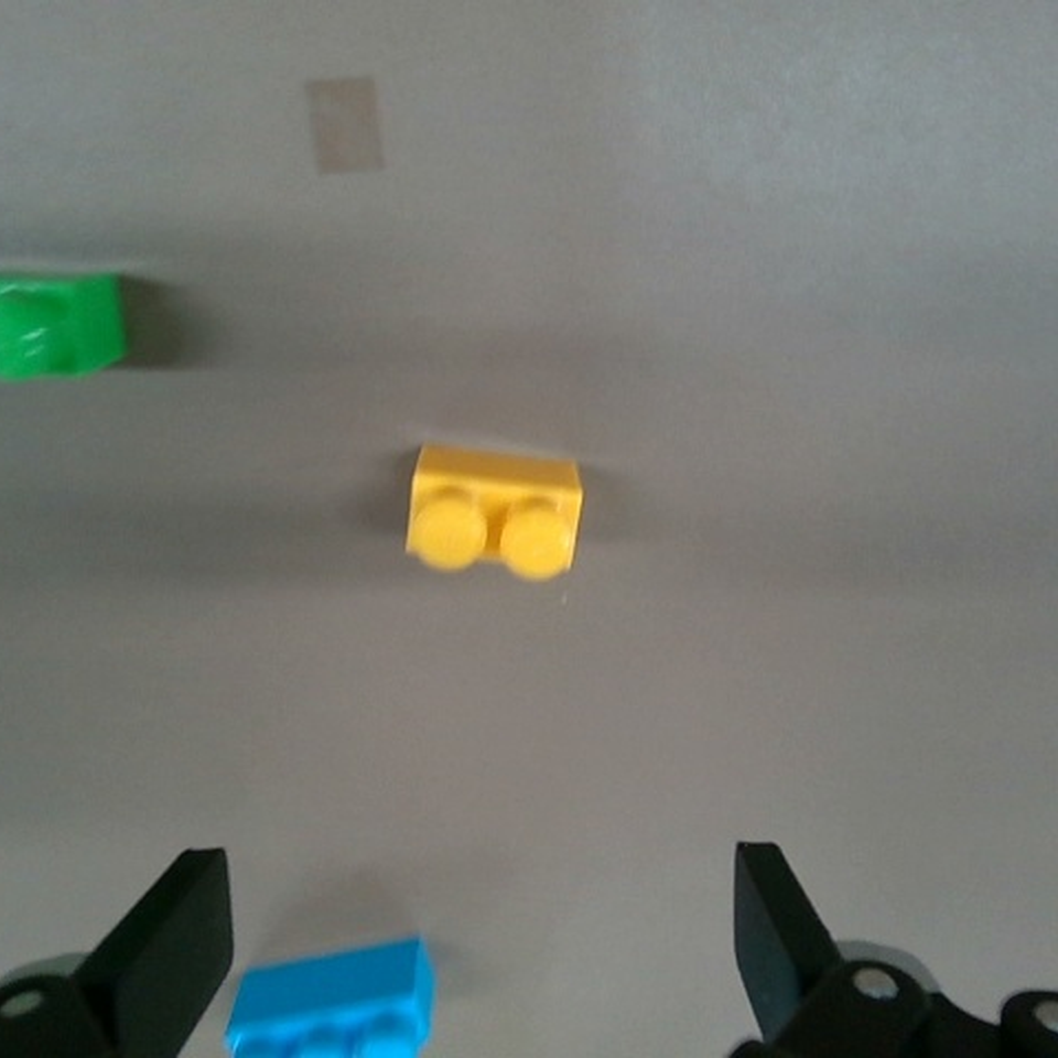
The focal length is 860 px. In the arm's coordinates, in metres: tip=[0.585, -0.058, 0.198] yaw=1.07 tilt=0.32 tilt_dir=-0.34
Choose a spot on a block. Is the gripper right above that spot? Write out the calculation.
Block: pixel (481, 505)
Spot straight below the gripper: (486, 543)
Error right in the picture ≈ -0.001 m
Error up in the picture ≈ 0.008 m
Picture right, in the arm's axes = (cos(yaw), sin(yaw)) = (cos(1.07), sin(1.07)) = (0.480, 0.877)
Picture up, in the arm's axes = (-sin(yaw), cos(yaw)) = (-0.877, 0.480)
Move = error right × picture right + error up × picture up = -0.001 × (0.480, 0.877) + 0.008 × (-0.877, 0.480) = (-0.007, 0.003) m
New position = tip + move = (0.585, -0.058) + (-0.007, 0.003) = (0.578, -0.055) m
Distance to move = √((-0.007)² + 0.003²) = 0.008 m
Lined up (within 0.02 m)? 0.008 < 0.02, so yes
